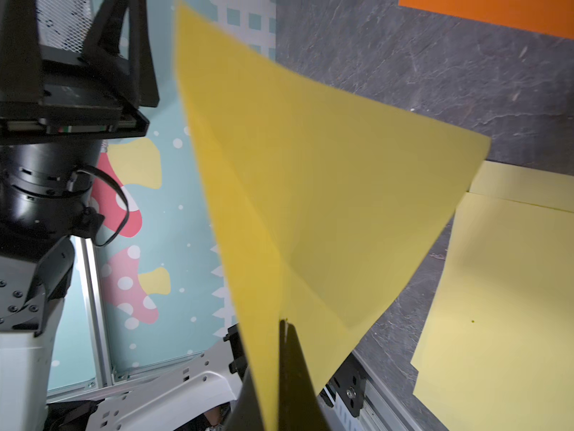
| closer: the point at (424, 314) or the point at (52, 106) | The point at (52, 106) |
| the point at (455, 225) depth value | 20.5 cm |
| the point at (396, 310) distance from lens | 26.8 cm |
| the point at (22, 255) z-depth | 18.0 cm |
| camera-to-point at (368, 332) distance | 31.1 cm |
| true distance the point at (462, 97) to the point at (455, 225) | 9.4 cm |
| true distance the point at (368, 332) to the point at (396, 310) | 6.2 cm |
